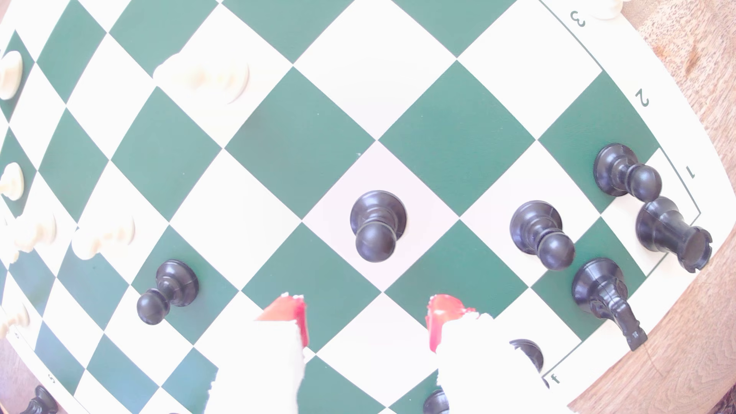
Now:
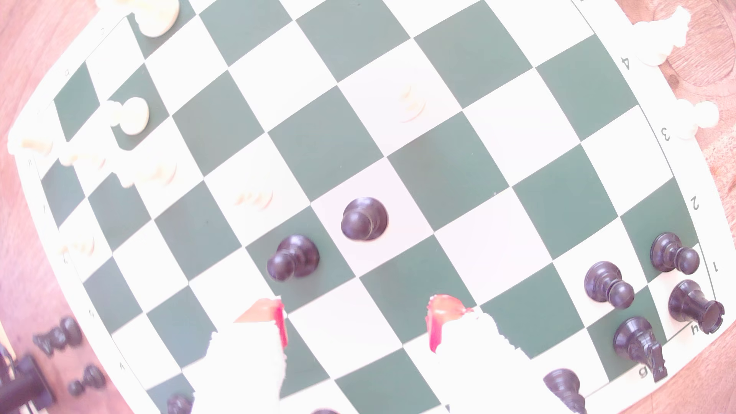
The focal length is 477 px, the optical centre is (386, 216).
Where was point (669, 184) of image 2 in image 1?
[600, 81]
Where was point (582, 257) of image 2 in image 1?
[499, 204]
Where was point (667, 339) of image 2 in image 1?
[646, 275]
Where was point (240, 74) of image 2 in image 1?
[76, 112]
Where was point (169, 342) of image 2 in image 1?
[113, 390]
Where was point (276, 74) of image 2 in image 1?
[104, 100]
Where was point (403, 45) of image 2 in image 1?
[211, 18]
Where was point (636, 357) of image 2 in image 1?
[603, 315]
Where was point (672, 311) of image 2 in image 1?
[643, 241]
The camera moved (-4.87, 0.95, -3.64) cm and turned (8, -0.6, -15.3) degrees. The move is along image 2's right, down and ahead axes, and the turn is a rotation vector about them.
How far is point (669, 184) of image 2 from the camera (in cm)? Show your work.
Same point in image 1: (600, 81)
Lens distortion: too large to triangulate
Estimated depth ≈ 18.1 cm
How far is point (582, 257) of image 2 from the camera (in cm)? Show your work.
Same point in image 1: (499, 204)
Lens distortion: too large to triangulate
Estimated depth ≈ 18.9 cm
